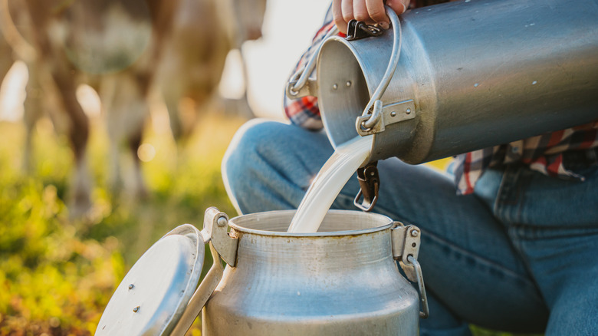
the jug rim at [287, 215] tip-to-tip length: 165 millimeters
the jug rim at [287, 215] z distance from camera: 953 millimeters
